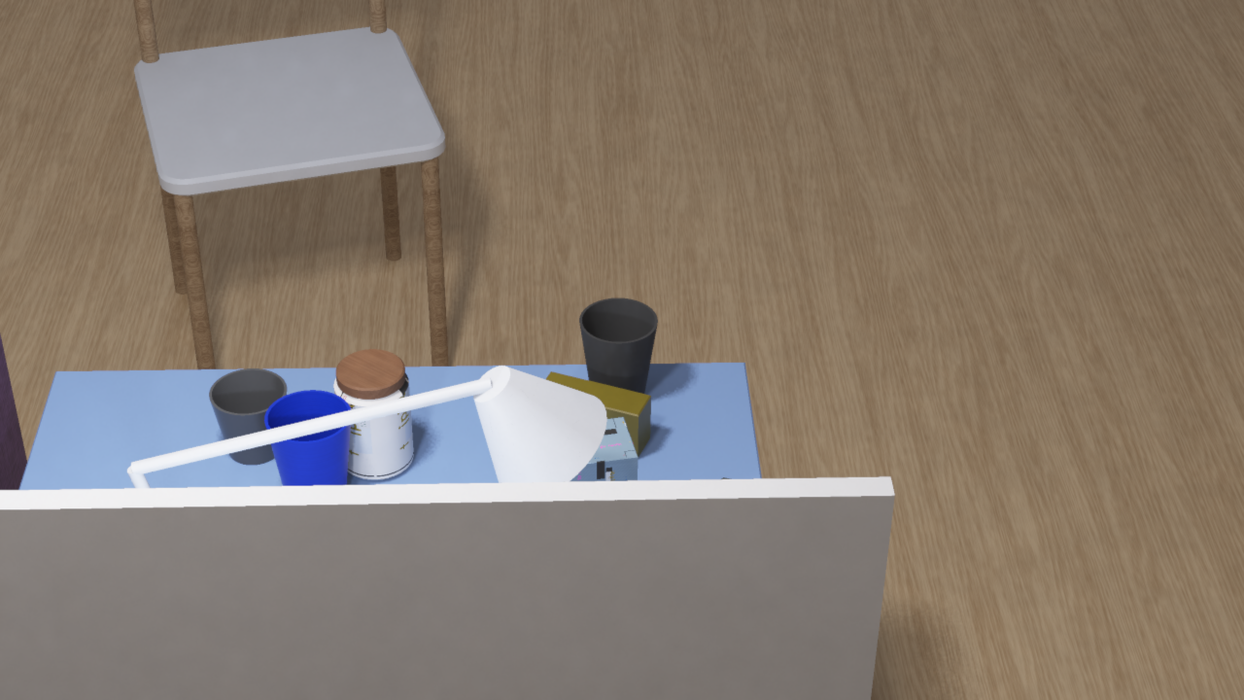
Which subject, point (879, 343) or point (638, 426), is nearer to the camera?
point (638, 426)

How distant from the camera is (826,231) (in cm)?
377.8

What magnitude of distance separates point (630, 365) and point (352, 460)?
12.62 inches

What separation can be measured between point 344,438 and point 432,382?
248 mm

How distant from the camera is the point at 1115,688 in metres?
2.84

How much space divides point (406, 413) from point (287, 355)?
135.6 cm

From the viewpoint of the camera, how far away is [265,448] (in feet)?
7.13

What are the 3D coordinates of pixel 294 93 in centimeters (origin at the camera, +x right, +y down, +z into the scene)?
(-52.3, -40.9, 324.1)

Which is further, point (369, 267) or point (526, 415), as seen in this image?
point (369, 267)

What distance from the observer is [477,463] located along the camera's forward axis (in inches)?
86.24

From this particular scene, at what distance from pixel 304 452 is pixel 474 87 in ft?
7.38

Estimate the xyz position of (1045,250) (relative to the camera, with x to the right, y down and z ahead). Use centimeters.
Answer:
(78.0, -18.3, 373.6)

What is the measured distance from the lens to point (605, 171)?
3943 millimetres

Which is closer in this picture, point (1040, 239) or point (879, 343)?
point (879, 343)

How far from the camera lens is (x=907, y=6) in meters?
4.53

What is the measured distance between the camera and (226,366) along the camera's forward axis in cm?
342.2

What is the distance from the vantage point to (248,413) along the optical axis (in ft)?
6.99
